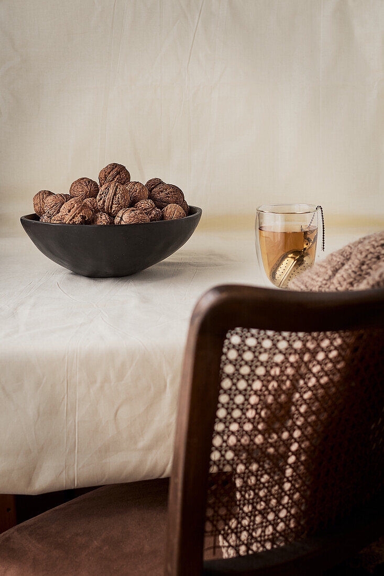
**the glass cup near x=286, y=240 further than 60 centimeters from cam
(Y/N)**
Y

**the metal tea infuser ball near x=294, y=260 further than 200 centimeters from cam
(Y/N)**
N

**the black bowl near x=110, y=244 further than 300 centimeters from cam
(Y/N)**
N

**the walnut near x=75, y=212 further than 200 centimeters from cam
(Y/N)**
N

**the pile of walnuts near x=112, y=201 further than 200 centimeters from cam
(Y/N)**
N

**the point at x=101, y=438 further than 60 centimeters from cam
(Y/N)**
Y

